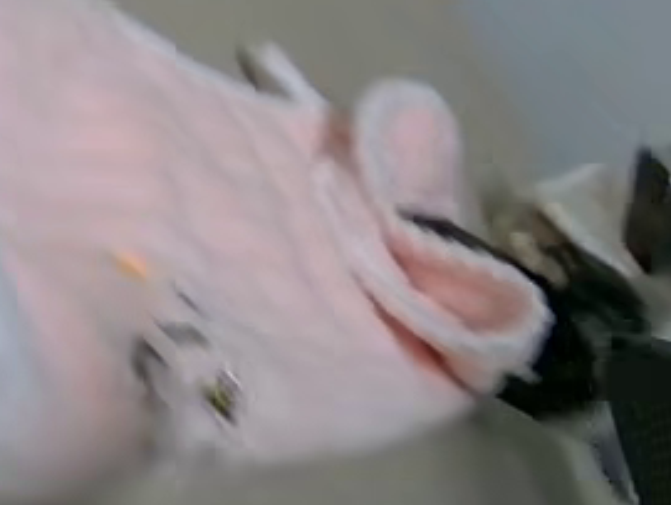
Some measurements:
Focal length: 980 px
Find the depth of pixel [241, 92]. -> It's 0.300 metres away.
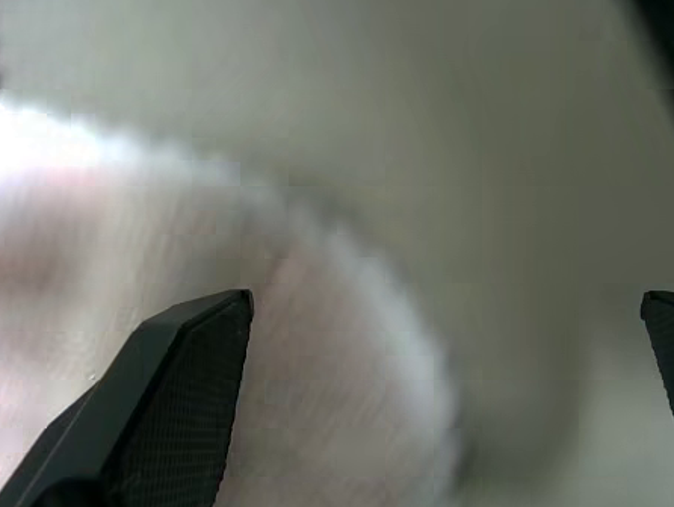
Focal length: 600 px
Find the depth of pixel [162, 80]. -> It's 0.127 metres away.
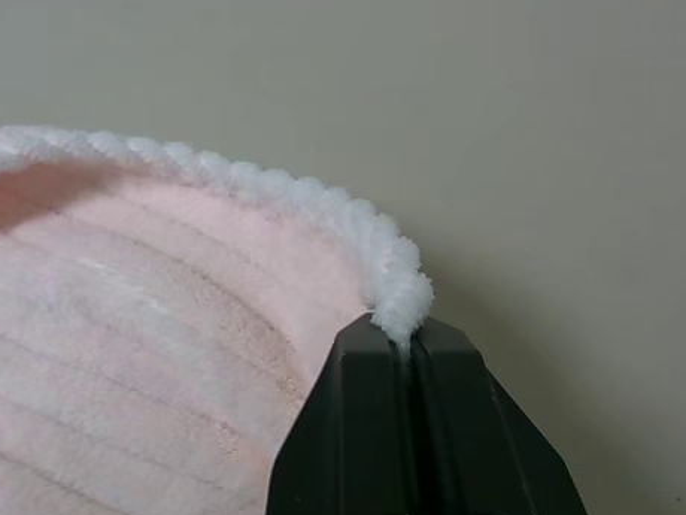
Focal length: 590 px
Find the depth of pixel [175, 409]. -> It's 0.099 metres away.
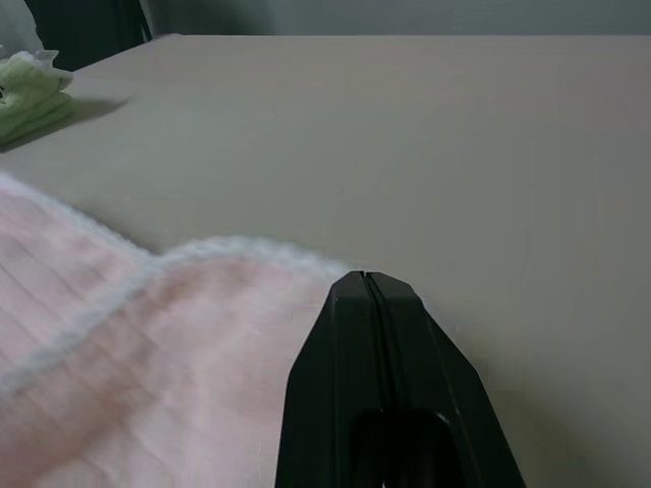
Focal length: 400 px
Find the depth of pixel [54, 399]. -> It's 0.125 metres away.
